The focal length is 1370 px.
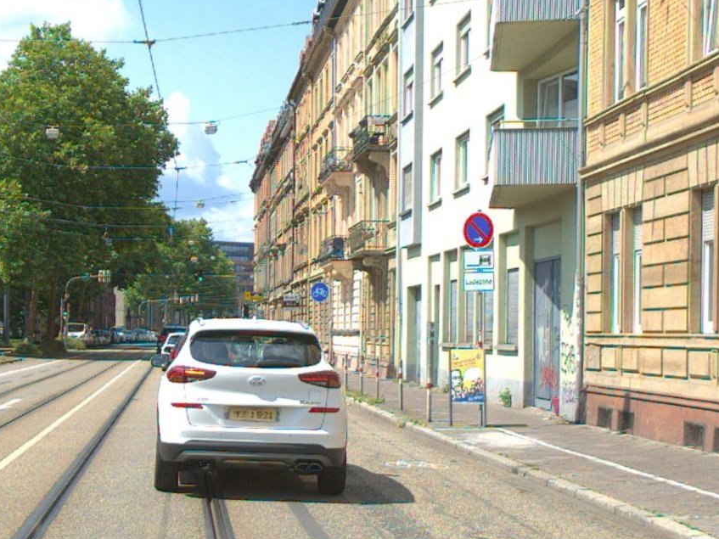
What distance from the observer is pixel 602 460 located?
1706 cm

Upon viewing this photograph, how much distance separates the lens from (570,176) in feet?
80.1

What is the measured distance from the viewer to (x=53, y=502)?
11.7 metres

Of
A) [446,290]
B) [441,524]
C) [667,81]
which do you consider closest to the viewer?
[441,524]

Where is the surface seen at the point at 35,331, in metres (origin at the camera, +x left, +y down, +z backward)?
(18.17, 3.31, -75.54)

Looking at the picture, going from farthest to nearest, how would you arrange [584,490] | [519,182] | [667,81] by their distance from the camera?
[519,182] > [667,81] > [584,490]

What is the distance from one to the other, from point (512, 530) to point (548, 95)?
61.0 ft

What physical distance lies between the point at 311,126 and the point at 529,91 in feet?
148

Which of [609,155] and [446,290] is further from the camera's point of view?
[446,290]

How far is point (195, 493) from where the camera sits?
42.5 feet

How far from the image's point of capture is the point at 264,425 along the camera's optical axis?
1225 centimetres

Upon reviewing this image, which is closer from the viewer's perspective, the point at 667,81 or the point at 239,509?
the point at 239,509

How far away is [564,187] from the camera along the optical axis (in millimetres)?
25256

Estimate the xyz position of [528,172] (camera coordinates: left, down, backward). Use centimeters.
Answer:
(-294, -161, -2451)

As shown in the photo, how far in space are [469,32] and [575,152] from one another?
1120cm

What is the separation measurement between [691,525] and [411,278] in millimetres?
30594

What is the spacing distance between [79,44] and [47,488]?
6236cm

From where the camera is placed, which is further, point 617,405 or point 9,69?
point 9,69

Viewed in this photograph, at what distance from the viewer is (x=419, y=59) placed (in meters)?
40.5

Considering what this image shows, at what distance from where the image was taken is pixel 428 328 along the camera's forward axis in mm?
39102

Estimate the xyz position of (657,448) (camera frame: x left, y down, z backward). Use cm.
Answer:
(-397, 229, -1877)

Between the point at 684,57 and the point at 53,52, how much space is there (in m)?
58.0

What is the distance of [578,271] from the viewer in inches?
964
